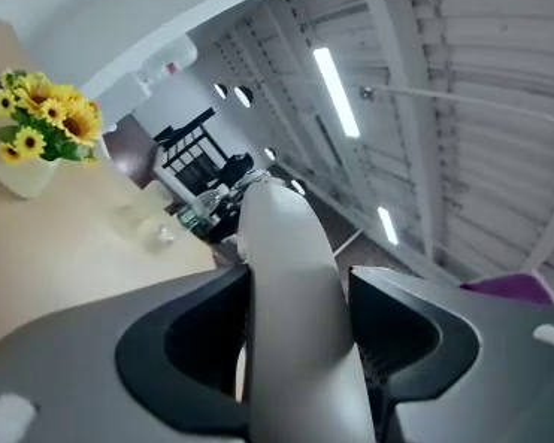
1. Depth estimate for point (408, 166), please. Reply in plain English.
Roughly 9.9 feet from the viewpoint.
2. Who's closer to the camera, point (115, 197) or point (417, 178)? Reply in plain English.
Going with point (115, 197).
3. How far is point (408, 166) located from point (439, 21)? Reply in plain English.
Straight line: 7.3 feet.
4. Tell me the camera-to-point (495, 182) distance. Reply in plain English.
About 6.0 feet.
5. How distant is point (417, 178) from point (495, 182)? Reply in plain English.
I get 3.2 feet.
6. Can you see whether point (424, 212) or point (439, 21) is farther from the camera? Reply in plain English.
The farther one is point (424, 212).
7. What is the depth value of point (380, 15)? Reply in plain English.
It's 3.8 feet away.
